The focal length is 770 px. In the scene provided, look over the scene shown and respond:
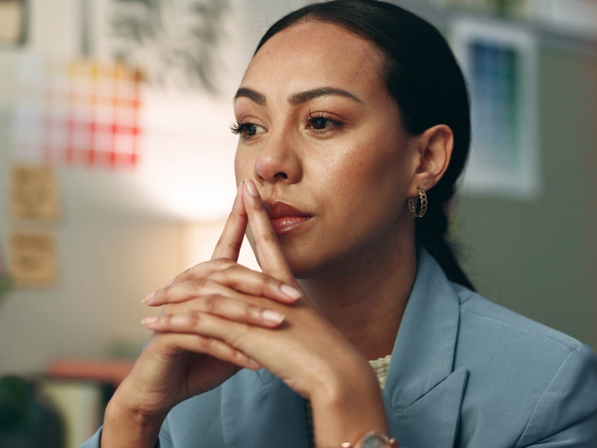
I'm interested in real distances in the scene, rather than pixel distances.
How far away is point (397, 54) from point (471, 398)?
53 centimetres

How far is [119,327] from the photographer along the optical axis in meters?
2.72

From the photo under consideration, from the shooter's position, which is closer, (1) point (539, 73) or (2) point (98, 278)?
(2) point (98, 278)

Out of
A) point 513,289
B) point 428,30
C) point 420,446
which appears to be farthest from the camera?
point 513,289

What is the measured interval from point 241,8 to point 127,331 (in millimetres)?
1285

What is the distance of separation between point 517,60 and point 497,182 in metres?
0.58

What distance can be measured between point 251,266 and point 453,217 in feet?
3.51

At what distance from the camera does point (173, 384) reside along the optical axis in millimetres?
1020

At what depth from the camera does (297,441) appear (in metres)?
1.17

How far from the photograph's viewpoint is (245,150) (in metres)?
1.16

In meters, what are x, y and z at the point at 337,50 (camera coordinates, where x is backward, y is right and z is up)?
(-1.14, 0.06, 0.26)

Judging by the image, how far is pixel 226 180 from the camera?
2923mm

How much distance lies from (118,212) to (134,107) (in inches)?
15.0

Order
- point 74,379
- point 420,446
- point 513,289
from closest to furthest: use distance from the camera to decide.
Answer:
point 420,446 < point 74,379 < point 513,289

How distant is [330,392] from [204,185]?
207cm

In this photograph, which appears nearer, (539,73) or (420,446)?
(420,446)

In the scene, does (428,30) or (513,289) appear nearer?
(428,30)

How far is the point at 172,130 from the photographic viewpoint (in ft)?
9.35

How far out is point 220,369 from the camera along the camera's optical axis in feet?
3.45

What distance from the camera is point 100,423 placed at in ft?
7.83

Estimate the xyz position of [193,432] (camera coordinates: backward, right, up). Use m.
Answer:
(-1.18, -0.16, -0.32)

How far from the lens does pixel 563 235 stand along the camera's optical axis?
144 inches

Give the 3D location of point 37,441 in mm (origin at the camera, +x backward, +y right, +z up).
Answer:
(-2252, -748, -624)
